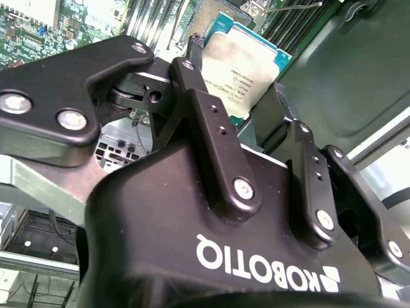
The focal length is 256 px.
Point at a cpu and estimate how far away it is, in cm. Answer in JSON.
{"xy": [253, 61], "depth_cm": 12.8}
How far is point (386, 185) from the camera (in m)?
0.318
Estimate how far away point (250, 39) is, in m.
0.125
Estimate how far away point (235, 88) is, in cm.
13.4
